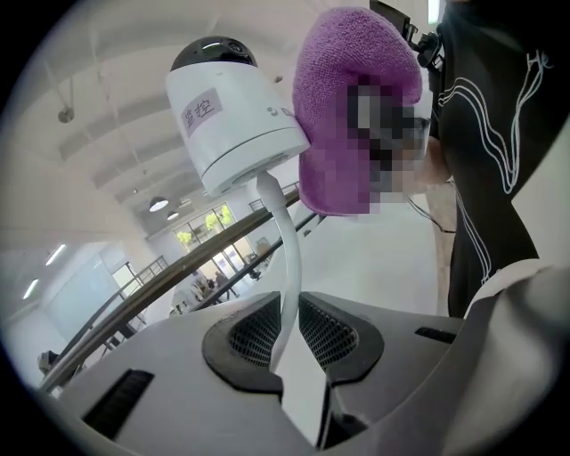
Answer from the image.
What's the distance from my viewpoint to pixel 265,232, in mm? 7884 mm
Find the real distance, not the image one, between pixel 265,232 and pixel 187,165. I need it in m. 5.231 m
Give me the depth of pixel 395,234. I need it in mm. 461 mm
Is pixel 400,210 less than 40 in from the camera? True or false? true
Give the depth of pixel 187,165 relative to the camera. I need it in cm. 402.9 cm
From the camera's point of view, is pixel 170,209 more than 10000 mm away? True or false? false
